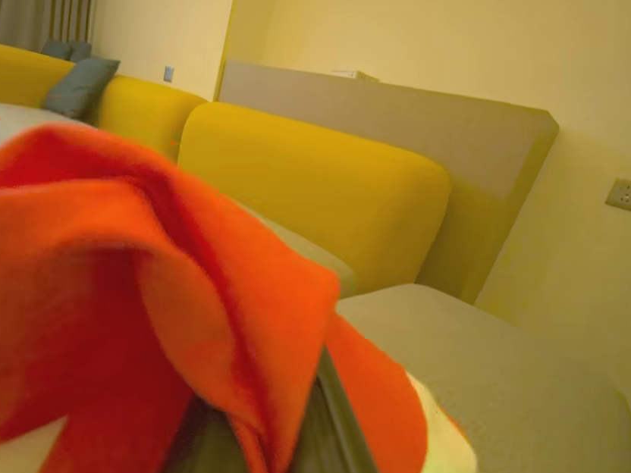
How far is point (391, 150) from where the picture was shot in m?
1.140

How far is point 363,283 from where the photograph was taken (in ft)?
3.639

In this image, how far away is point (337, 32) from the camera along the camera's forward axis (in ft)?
6.234

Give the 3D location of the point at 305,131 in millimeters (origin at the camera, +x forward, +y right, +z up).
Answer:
(1271, -36, 352)

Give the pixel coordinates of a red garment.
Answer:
[100,277]

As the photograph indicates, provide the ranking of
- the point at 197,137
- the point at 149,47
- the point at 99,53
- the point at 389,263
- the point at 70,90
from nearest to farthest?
the point at 389,263, the point at 197,137, the point at 70,90, the point at 149,47, the point at 99,53

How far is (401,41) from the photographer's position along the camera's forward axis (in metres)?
1.695

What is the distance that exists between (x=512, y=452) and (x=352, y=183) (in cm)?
77.3

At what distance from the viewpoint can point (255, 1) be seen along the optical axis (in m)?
2.072

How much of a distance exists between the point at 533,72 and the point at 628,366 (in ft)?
3.202

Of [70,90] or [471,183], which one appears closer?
[471,183]

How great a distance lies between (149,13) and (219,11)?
2.629 feet

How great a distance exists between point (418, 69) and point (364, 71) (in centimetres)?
27.0

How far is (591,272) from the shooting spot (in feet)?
4.191

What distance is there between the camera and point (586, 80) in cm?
127.4

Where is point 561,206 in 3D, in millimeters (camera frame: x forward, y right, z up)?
(1325, 789, 98)

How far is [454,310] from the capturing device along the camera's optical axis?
0.880 m

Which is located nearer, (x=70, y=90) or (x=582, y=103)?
(x=582, y=103)
